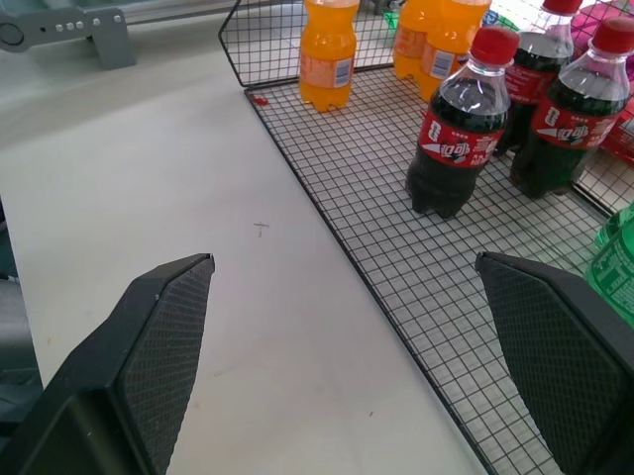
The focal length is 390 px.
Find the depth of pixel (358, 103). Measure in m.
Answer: About 0.491 metres
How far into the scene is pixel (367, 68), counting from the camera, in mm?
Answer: About 544 millimetres
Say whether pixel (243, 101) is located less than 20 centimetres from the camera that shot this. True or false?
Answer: False
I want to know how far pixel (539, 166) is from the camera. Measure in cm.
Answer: About 36.4 centimetres
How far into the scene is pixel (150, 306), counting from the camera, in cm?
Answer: About 7.0 centimetres
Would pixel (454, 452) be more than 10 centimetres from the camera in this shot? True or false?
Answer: True
